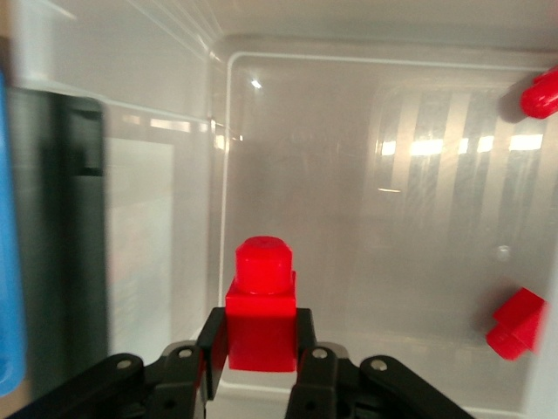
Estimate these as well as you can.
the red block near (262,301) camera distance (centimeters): 15
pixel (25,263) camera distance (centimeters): 13
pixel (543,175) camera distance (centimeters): 28
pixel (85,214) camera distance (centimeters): 14
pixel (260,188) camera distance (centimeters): 30
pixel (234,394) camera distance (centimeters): 33
